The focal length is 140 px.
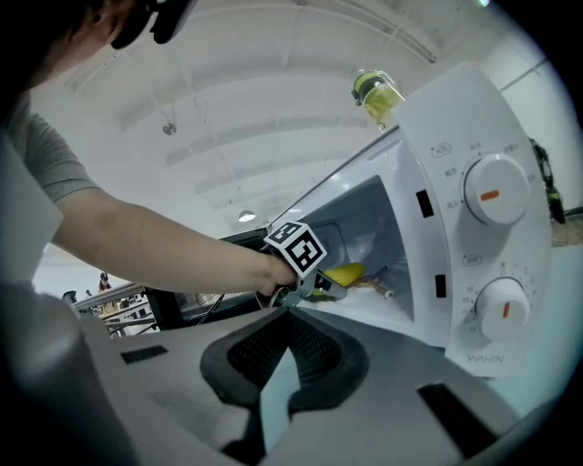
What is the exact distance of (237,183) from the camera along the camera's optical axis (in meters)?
4.077

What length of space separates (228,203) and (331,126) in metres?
4.243

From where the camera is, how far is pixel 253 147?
3038 mm

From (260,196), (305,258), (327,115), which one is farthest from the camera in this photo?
(260,196)

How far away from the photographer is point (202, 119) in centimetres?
182.3

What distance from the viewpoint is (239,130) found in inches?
94.98

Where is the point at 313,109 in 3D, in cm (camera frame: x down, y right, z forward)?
(-278.8, 47.5, 239.0)

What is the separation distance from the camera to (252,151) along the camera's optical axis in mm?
3139

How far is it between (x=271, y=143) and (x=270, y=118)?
0.721 metres

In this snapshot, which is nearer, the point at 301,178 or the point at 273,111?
the point at 273,111

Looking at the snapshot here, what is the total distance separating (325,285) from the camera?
9.93 inches

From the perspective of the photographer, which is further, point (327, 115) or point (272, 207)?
point (272, 207)

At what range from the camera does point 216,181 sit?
364.5 cm

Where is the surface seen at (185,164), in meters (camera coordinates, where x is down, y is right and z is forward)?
(-1.721, -2.554, 2.594)

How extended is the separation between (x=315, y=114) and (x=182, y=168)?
3423 mm

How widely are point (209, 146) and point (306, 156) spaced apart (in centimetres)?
274.7

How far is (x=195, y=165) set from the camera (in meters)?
2.767
